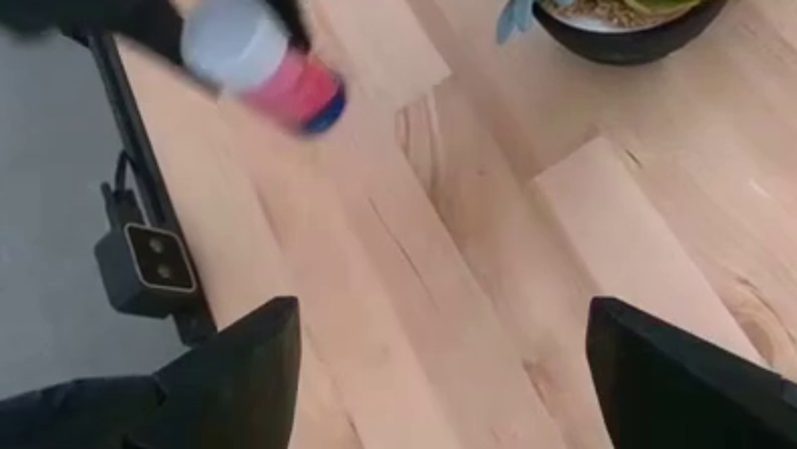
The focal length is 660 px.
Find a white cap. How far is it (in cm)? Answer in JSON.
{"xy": [230, 41], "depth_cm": 23.8}
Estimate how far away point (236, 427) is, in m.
0.07
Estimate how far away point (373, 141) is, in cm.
38.0
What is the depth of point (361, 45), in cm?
40.1
